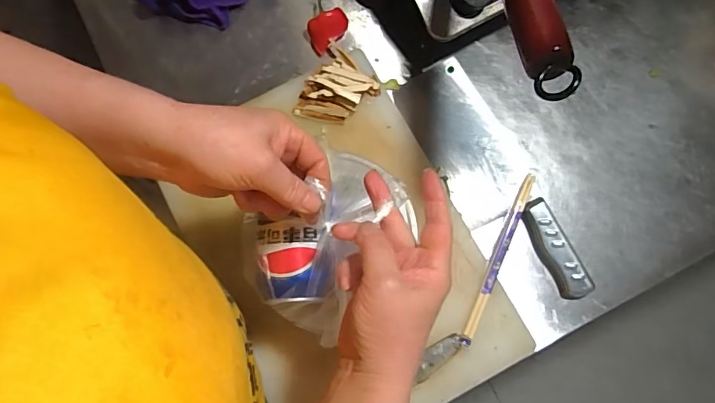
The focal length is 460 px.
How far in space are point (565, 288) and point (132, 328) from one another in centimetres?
44.2

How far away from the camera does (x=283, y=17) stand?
58.1 cm

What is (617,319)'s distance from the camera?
51.49 inches

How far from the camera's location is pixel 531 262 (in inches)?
20.23

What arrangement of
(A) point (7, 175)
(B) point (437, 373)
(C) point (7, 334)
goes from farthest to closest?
(B) point (437, 373) → (A) point (7, 175) → (C) point (7, 334)

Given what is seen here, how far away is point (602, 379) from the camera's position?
1.255 meters

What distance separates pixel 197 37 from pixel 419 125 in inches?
11.86

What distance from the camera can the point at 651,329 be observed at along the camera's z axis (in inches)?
51.79

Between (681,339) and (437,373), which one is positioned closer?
(437,373)

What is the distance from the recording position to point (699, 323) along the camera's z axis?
4.345 feet

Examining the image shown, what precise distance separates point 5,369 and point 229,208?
1.152 ft

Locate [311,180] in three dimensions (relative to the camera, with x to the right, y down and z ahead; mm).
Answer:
(-34, -16, 333)

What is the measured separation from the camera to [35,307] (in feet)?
0.564

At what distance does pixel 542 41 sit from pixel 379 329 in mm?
213

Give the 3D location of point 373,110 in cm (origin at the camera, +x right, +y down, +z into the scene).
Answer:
(1.9, -10.5, 53.2)

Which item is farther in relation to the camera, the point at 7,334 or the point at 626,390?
the point at 626,390

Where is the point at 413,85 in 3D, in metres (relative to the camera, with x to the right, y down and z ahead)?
(0.067, -0.140, 0.555)

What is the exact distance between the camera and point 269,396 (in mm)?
468

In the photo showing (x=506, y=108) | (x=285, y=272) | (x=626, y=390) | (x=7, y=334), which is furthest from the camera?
(x=626, y=390)

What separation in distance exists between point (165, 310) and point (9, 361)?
0.064 metres

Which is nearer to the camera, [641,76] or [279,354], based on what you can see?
[279,354]

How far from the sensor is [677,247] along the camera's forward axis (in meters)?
0.516

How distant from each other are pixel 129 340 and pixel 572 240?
0.472 meters
